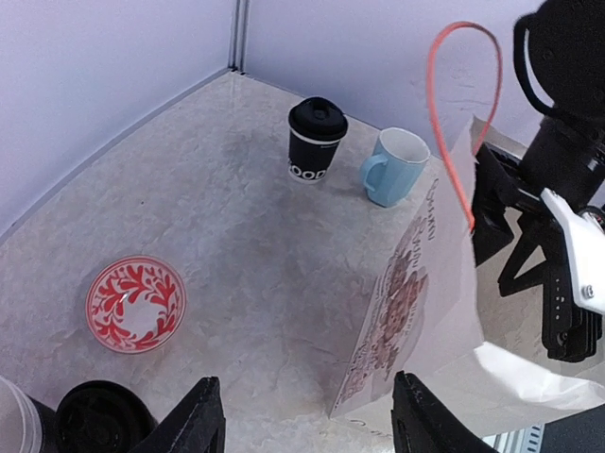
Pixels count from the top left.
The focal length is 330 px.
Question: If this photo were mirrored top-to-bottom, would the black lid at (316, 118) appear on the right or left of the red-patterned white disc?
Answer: Right.

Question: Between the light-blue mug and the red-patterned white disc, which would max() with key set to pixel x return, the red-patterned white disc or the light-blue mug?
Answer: The light-blue mug.

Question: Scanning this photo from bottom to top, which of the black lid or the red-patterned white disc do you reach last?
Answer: The black lid.

